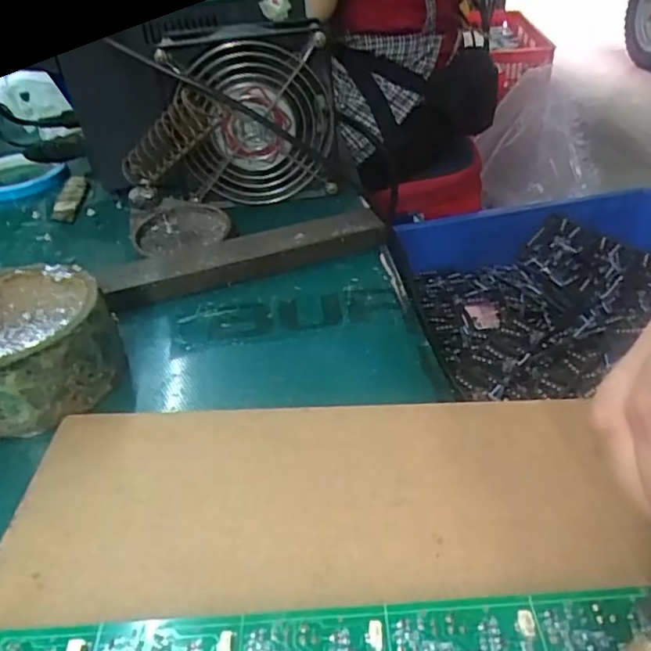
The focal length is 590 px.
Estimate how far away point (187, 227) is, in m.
0.402
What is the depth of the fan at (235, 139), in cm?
40.6
